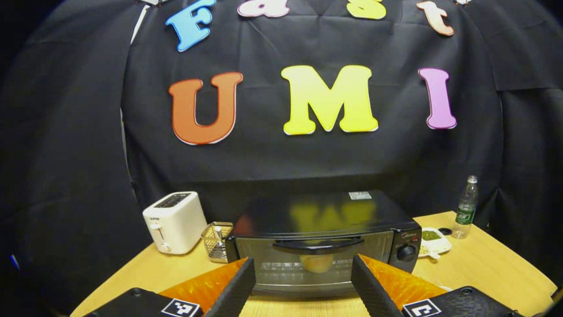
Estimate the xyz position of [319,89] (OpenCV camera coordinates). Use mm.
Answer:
(141, -310, 779)

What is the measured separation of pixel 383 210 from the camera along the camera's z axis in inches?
14.54

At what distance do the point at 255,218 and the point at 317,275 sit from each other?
170 millimetres

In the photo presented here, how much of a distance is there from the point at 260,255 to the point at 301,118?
594mm

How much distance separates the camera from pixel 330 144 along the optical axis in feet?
2.516

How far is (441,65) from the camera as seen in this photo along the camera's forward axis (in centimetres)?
67.5

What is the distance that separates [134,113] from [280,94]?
684mm

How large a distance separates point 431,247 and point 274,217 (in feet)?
1.545

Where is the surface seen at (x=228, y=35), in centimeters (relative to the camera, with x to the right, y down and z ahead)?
(-25.0, -61.0, 75.7)

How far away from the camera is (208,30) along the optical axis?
75.2 centimetres

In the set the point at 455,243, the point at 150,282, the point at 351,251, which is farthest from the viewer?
the point at 455,243

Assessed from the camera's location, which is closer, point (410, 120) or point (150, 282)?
point (150, 282)

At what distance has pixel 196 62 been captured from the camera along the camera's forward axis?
776mm

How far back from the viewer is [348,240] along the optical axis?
28.9 centimetres

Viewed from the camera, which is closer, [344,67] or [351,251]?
[351,251]

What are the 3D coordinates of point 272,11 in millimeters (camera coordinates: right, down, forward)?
(-68, -756, 735)

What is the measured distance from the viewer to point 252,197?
79.0 cm

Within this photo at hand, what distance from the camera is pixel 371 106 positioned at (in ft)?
2.488

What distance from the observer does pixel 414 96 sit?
71.5 cm

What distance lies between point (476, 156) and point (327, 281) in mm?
977

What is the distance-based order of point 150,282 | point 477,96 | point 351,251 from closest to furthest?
point 351,251 → point 150,282 → point 477,96

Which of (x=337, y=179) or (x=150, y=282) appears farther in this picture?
(x=337, y=179)

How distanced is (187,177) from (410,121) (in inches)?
37.20
